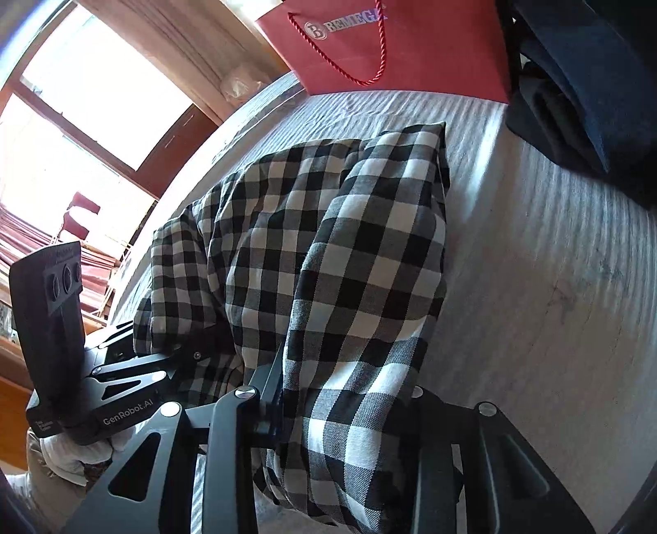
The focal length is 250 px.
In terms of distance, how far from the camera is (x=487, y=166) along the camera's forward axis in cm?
13.0

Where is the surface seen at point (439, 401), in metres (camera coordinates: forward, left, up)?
(0.076, -0.040, -0.043)

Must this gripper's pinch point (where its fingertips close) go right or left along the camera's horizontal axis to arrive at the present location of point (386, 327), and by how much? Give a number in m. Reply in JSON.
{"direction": "right", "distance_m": 0.019}

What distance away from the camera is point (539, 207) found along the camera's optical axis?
0.10 m

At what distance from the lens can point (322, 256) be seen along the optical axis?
8.5 centimetres

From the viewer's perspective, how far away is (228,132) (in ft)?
1.34

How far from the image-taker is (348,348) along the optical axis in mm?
82

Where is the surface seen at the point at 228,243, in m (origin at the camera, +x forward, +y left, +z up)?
(0.134, 0.055, 0.020)

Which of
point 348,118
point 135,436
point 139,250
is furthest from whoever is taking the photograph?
point 139,250

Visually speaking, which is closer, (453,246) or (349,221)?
(349,221)

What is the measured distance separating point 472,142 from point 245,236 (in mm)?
167

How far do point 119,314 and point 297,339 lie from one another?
1.605 feet

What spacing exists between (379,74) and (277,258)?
8.20 inches

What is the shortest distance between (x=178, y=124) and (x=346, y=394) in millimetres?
1614

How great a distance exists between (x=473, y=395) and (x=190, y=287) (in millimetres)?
160

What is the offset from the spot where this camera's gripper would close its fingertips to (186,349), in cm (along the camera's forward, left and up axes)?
(0.1, 8.4, -0.5)

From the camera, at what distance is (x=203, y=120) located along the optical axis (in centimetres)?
113.7

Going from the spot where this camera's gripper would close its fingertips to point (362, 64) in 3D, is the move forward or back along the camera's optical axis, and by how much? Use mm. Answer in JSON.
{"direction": "forward", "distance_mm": 62}

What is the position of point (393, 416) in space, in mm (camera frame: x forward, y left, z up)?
(65, -20, -40)

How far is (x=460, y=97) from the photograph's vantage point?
6.43 inches

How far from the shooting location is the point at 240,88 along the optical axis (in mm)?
934

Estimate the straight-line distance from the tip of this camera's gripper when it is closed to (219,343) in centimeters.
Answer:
6.5

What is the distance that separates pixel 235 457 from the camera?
50mm

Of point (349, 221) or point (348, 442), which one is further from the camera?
point (349, 221)

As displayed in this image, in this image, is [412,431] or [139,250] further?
[139,250]

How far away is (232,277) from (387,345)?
8.6 cm

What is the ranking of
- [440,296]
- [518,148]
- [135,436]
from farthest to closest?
1. [518,148]
2. [440,296]
3. [135,436]
